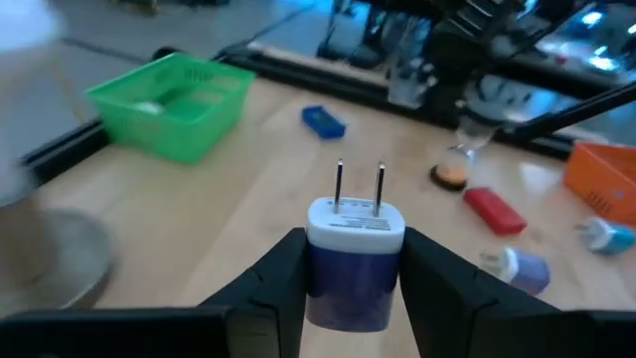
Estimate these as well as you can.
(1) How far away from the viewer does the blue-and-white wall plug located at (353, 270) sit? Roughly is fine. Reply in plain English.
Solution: Roughly 91 millimetres.
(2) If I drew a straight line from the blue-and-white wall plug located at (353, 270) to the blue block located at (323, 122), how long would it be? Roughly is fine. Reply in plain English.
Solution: It comes to 361 millimetres.
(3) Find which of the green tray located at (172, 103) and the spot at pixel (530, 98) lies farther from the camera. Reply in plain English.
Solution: My answer is the spot at pixel (530, 98).
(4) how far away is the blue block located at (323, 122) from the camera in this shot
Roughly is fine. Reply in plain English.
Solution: The blue block located at (323, 122) sits about 438 millimetres away.
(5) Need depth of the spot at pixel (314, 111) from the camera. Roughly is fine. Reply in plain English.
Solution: About 459 millimetres.
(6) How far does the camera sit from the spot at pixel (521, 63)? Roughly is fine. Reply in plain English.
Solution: Roughly 759 millimetres.
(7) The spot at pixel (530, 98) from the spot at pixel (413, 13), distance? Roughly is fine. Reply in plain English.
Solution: It comes to 355 millimetres.
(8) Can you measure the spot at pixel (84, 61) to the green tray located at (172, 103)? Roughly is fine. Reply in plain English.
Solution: Approximately 2380 millimetres.
